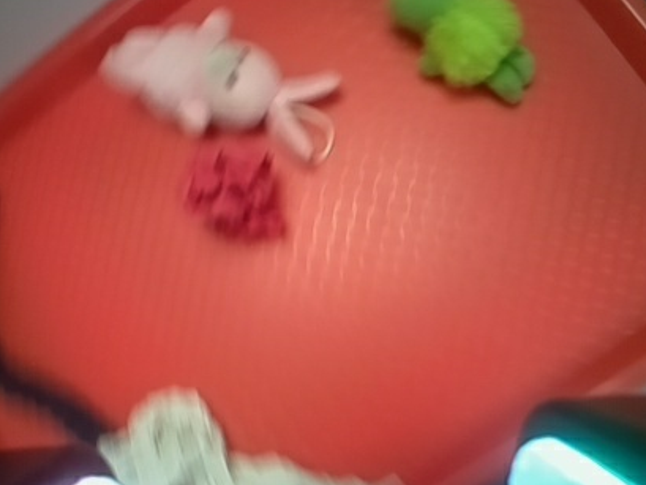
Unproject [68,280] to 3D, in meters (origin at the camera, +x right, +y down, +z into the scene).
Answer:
(-0.136, 0.020, 0.276)

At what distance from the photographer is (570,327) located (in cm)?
23.4

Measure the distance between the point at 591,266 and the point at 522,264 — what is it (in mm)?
32

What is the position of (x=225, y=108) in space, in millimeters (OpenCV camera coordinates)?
(-46, -63, 250)

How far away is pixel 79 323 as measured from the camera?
0.891 ft

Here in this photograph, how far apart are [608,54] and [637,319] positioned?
0.127 metres

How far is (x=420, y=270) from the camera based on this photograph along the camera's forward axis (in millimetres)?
248

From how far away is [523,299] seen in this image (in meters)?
0.239

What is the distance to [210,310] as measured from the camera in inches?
10.28

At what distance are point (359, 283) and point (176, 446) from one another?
11.6 cm

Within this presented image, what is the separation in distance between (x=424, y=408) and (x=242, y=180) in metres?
0.133

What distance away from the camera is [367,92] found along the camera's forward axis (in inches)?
10.42

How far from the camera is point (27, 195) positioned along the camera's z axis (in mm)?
287

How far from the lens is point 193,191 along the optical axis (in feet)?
0.740

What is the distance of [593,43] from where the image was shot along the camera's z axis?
251 millimetres

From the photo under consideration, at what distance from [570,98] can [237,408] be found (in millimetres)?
220

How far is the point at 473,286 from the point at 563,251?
0.044 m

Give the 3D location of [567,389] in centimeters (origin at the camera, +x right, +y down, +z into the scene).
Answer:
(11.1, 6.6, 22.7)
